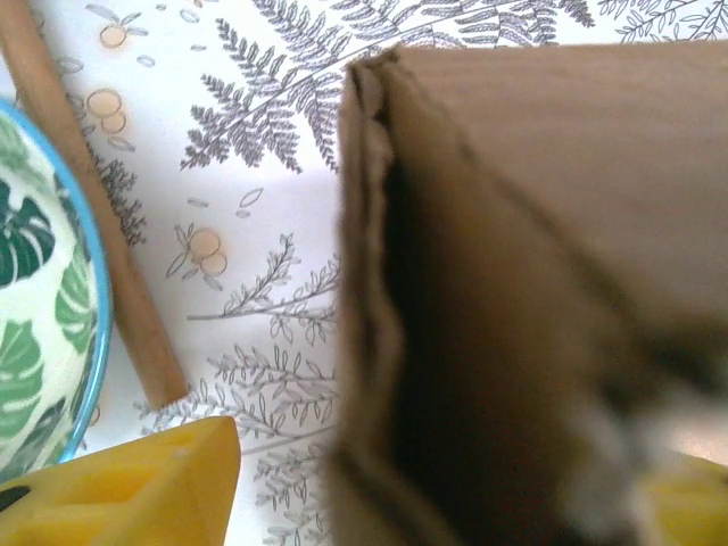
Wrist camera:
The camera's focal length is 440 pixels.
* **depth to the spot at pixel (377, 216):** 14.7 centimeters
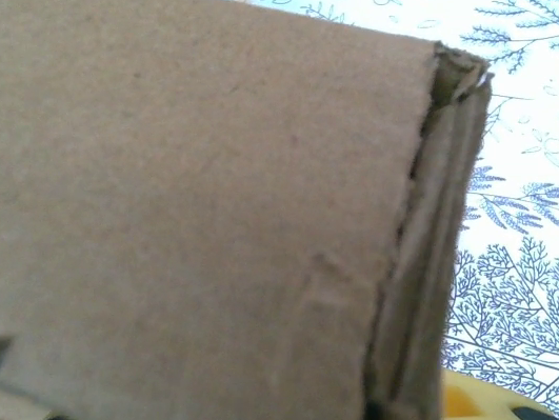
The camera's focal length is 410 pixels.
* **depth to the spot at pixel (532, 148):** 19.0 centimeters
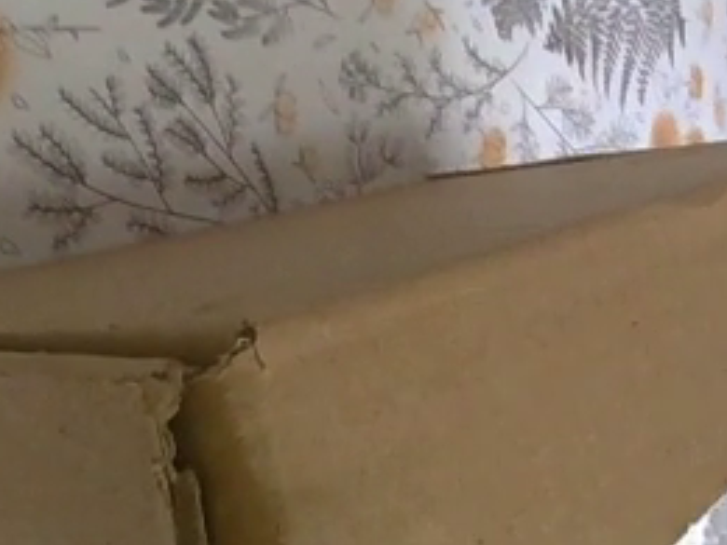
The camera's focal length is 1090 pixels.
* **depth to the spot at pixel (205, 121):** 32.3 centimeters
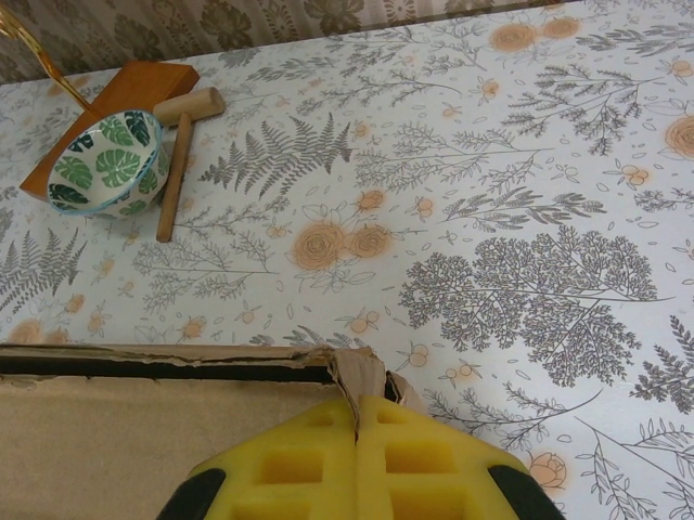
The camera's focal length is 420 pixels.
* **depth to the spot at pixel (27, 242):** 45.4 centimeters
